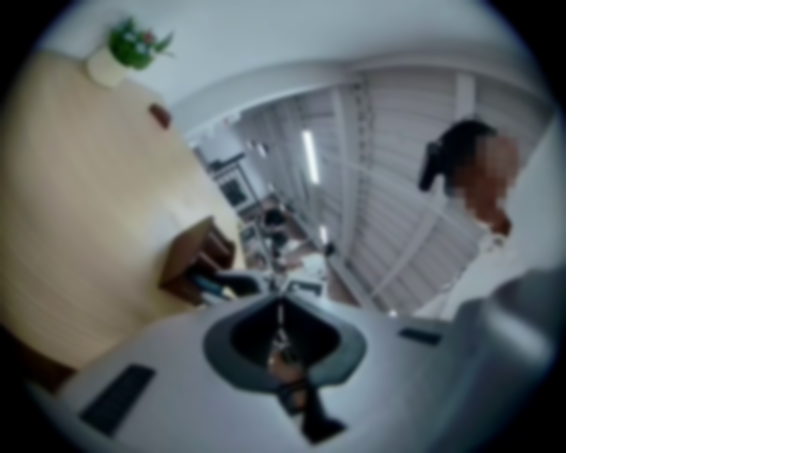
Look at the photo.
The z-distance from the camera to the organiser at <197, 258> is 0.21 meters.
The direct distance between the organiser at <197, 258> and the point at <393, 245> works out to 3.24 meters.
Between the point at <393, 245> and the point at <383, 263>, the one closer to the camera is the point at <393, 245>.
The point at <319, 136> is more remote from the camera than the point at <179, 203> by 2.40 meters.
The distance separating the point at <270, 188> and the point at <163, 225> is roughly 4.87 meters.
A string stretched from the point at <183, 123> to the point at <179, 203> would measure 1.12 meters.
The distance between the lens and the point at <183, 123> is 0.85 meters.
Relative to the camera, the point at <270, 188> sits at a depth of 4.93 meters.
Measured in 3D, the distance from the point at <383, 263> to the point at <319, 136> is 3.52 meters.
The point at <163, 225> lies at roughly 0.27 meters from the camera.
